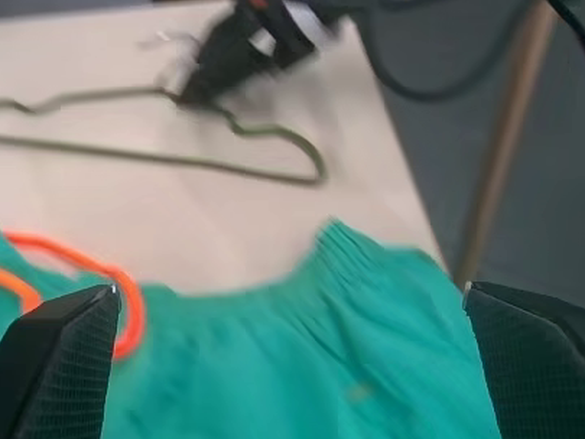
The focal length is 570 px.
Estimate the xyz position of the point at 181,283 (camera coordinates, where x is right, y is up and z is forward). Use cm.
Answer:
(-5.4, -3.1, 26.9)

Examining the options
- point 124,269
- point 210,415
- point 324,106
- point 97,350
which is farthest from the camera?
point 324,106

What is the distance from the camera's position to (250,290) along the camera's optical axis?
25.1 cm

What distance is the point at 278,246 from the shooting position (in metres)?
0.29

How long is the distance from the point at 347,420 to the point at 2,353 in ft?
0.54

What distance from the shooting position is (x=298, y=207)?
12.22 inches

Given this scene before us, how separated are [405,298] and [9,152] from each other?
0.28 m

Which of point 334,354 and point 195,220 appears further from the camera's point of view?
point 195,220

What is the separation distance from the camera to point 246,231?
0.30 meters

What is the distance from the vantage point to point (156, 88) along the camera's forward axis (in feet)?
1.34

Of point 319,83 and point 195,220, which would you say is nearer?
point 195,220

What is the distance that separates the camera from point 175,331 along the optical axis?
0.771 feet

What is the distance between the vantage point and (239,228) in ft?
0.98

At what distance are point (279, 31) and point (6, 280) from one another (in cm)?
20.8

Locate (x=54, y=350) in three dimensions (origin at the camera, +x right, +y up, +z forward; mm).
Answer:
(-31, -17, 71)

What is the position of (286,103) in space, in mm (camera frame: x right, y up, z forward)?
(-5, 78, 390)

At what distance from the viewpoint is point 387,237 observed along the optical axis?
0.949 feet

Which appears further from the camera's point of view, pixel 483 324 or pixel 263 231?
pixel 263 231

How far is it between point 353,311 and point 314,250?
0.115 ft

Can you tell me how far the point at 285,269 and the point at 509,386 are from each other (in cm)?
18.8

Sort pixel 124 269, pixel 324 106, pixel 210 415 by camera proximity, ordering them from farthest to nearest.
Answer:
pixel 324 106 → pixel 124 269 → pixel 210 415

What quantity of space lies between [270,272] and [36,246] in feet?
0.42

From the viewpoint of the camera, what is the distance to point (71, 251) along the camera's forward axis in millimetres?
284
